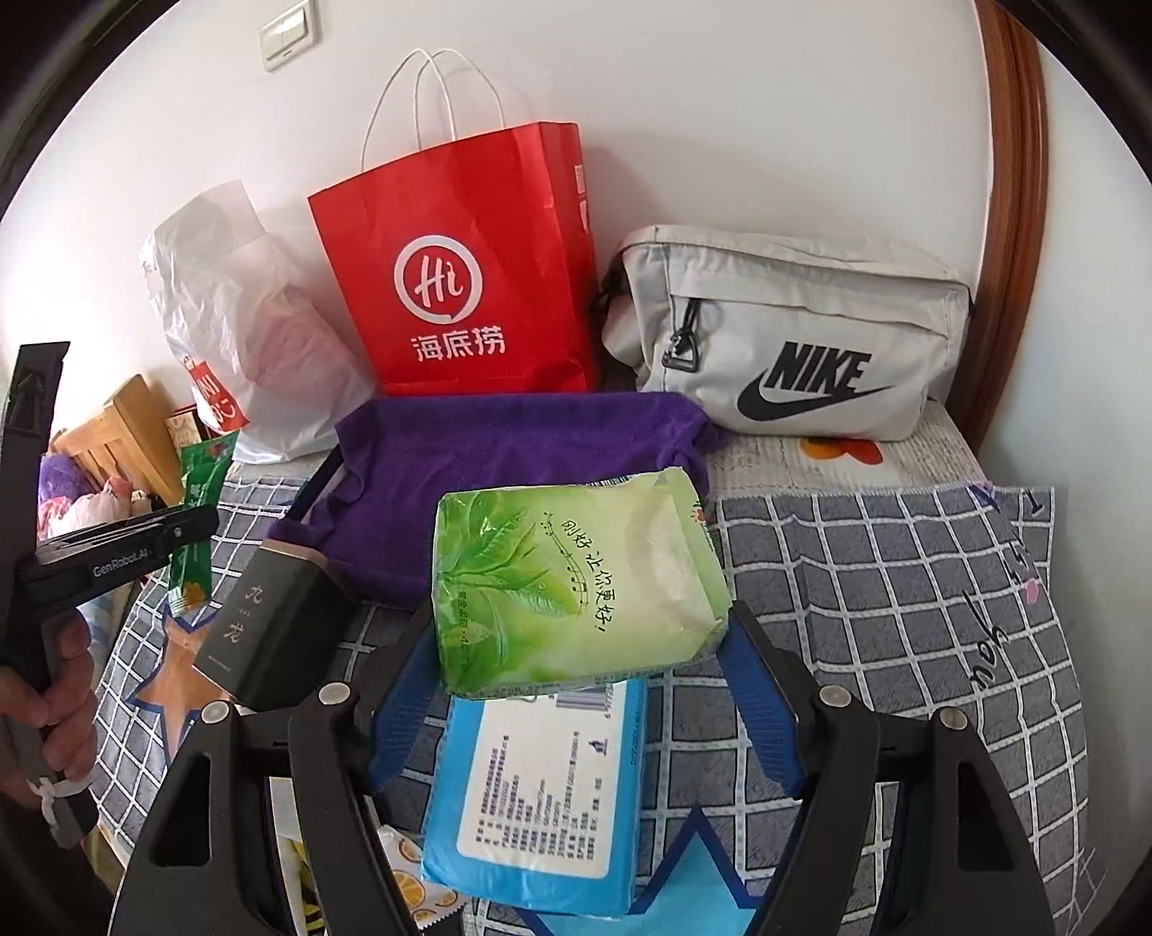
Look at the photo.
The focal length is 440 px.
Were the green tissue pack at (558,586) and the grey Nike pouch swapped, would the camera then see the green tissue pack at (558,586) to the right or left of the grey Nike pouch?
Right

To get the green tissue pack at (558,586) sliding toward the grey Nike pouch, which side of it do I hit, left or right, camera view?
Left

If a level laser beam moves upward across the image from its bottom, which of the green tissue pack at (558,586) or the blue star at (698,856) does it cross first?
The blue star

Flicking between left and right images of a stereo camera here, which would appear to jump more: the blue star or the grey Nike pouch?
The blue star

